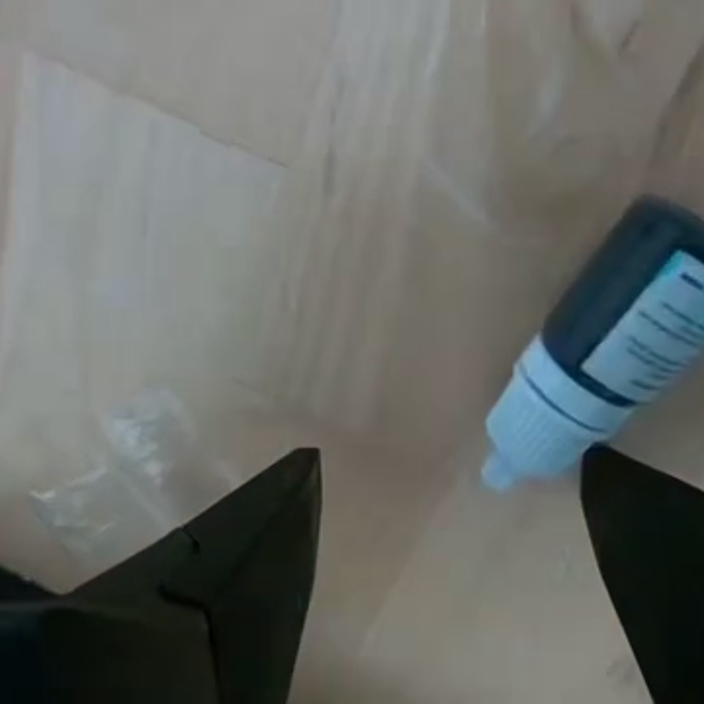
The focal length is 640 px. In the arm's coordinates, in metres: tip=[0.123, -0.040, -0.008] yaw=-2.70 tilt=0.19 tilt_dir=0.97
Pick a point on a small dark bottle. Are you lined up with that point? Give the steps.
Small dark bottle: pixel (622, 341)
Where the gripper would land: (451, 462)
Offset right in the picture ≈ 0.024 m
Offset up in the picture ≈ 0.029 m
Picture right, in the arm's axes = (cos(yaw), sin(yaw)) = (cos(-2.70), sin(-2.70)) = (-0.904, -0.427)
Picture up, in the arm's axes = (-sin(yaw), cos(yaw)) = (0.427, -0.904)
Move = offset right × picture right + offset up × picture up = 0.024 × (-0.904, -0.427) + 0.029 × (0.427, -0.904) = (-0.009, -0.036) m
New position = tip + move = (0.123, -0.040) + (-0.009, -0.036) = (0.114, -0.076) m
Length of the move = √((-0.009)² + (-0.036)²) = 0.037 m
Lined up (within 0.02 m)? 0.037 ≥ 0.02, so no
